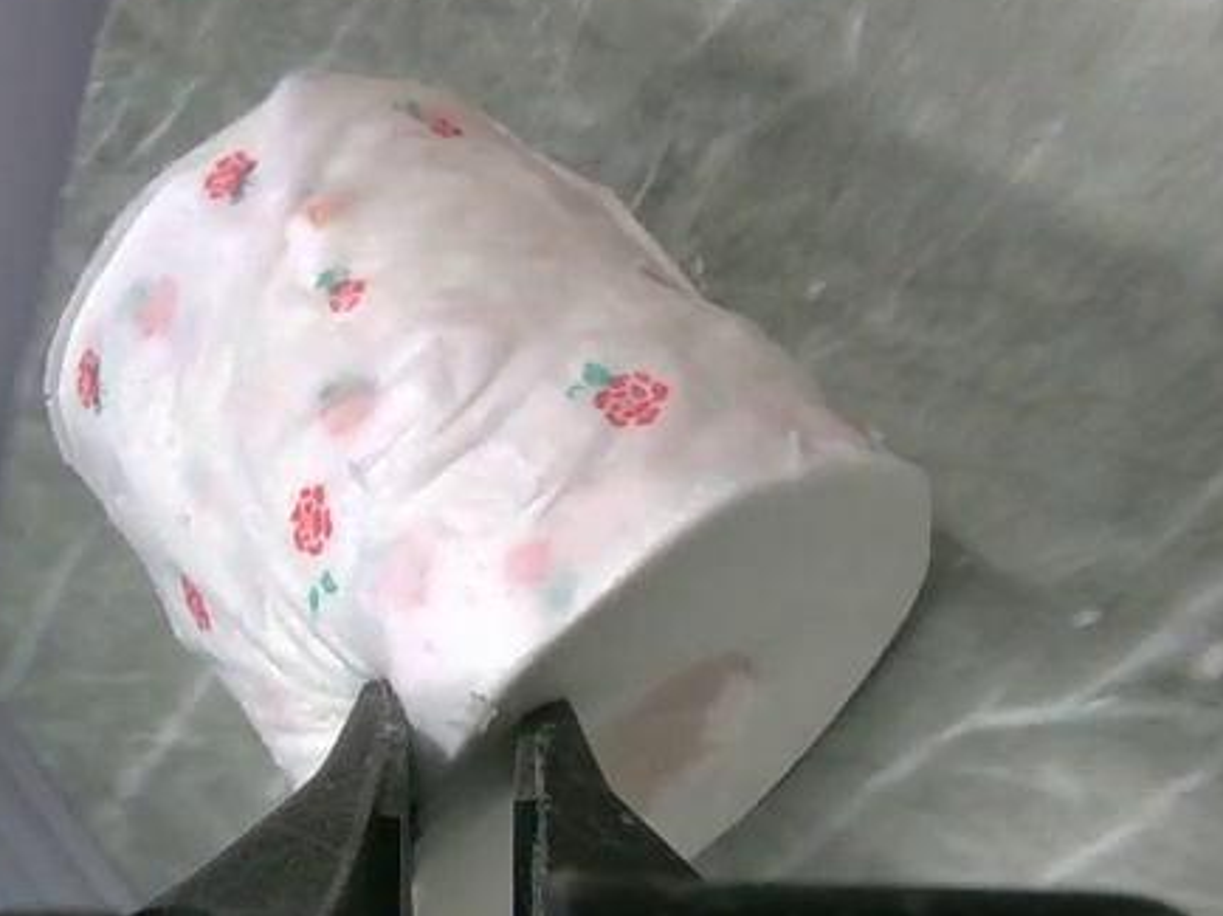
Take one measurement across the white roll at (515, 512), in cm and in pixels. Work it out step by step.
Actual span ≈ 14.7 cm
Endpoints: (223, 130), (745, 812)
Span in pixels = √((745 - 223)² + (812 - 130)²) = 859 px
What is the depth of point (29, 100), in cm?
37.2
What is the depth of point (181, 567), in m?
0.168
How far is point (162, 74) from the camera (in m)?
0.338
